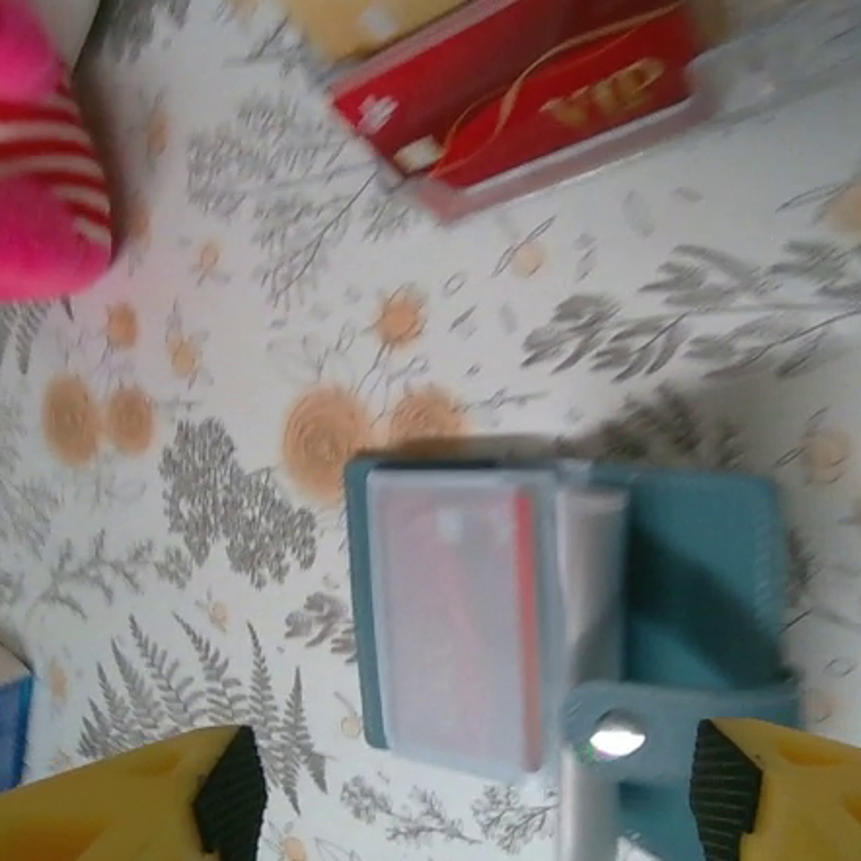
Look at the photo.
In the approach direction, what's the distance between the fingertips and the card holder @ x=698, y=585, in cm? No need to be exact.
8 centimetres
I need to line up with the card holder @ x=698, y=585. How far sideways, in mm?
Right: 52 millimetres
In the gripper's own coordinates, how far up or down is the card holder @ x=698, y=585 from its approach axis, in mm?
Down: 27 millimetres
